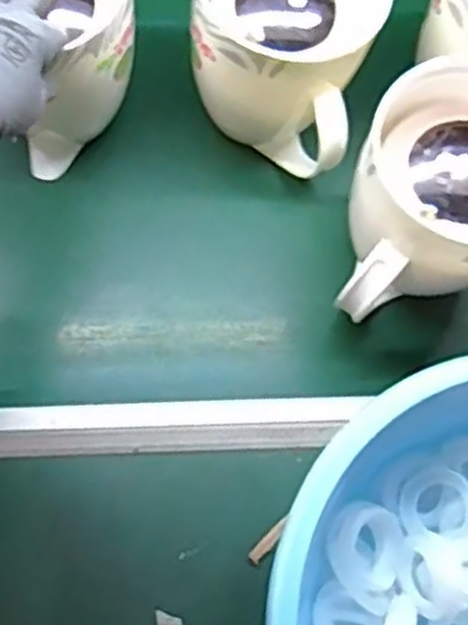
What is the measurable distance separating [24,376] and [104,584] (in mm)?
220

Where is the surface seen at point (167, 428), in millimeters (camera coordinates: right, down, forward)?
(-56, 94, 653)

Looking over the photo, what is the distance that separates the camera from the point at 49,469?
63.0cm

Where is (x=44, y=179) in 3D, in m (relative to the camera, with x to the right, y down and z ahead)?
(-0.181, -0.126, 0.727)

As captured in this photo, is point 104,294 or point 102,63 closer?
point 102,63

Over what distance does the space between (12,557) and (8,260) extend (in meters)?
0.28

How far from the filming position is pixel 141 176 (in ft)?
2.49

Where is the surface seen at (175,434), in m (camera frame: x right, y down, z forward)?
(-0.049, 0.098, 0.653)

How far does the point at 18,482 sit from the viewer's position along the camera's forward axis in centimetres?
62.5

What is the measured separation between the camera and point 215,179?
0.77m

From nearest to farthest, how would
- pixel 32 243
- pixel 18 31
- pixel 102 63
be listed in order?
pixel 18 31, pixel 102 63, pixel 32 243

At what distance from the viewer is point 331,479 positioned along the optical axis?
52.7cm

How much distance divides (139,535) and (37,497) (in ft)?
0.28

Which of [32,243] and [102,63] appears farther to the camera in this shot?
[32,243]

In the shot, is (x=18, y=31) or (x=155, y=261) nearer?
(x=18, y=31)

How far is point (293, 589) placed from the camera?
0.50 m

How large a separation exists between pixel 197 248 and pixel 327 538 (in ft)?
0.99

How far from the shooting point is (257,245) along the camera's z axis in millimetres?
770

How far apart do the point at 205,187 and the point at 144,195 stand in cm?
6.1

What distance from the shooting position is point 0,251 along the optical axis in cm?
74.0

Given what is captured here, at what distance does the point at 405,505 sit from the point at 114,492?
0.746 feet

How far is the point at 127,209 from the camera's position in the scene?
76.6cm

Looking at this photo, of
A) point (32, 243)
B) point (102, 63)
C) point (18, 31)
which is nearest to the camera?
point (18, 31)
